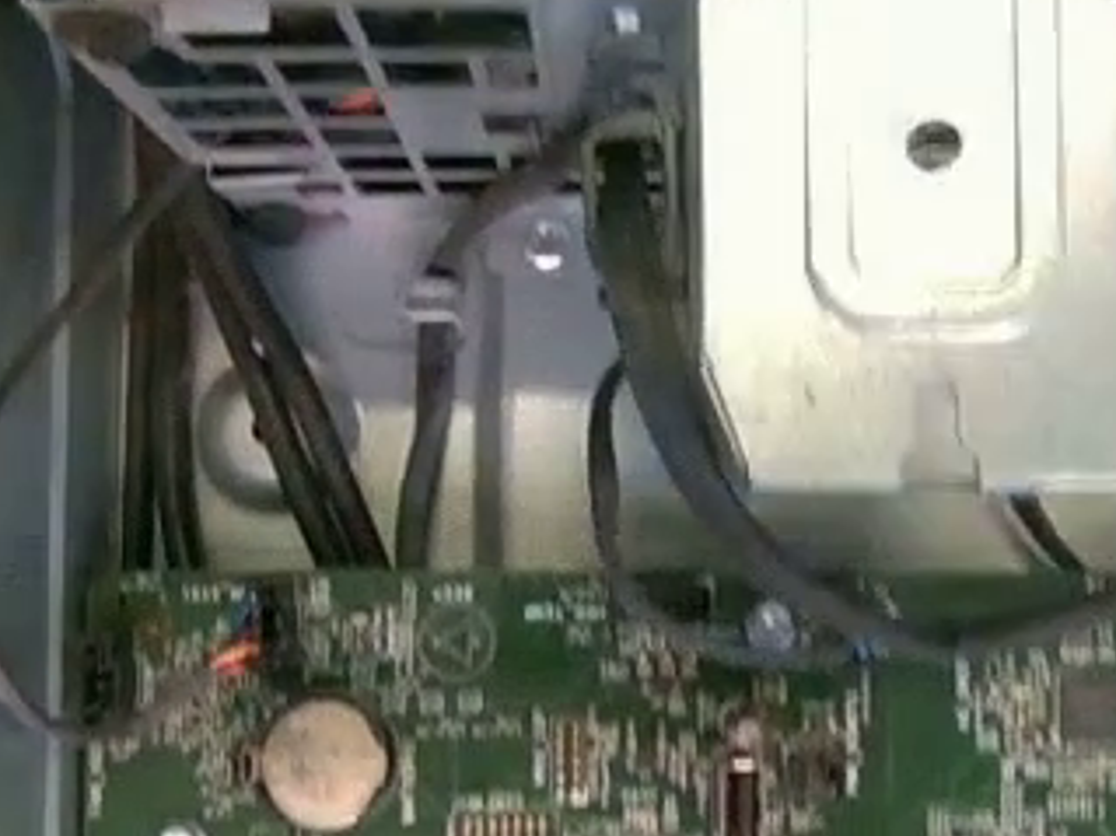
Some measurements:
Prompt: Horizontally in the camera view, the space between the silver drive bracket and the coin battery near (323, 764) lies on which side of the coin battery near (323, 764), left or right?
Response: Right

Prompt: Working left-to-right across the frame, which of the coin battery near (323, 764) and the silver drive bracket gets handled last, the coin battery near (323, 764) or the silver drive bracket?
Response: The silver drive bracket

Prompt: If the camera moved only as far as the coin battery near (323, 764) is away, would it still fall short of the silver drive bracket?
Response: No

Prompt: For a time-of-flight sensor at the lens, would the silver drive bracket or the coin battery near (323, 764) return its echo earlier? Answer the silver drive bracket or the coin battery near (323, 764).
Response: The silver drive bracket

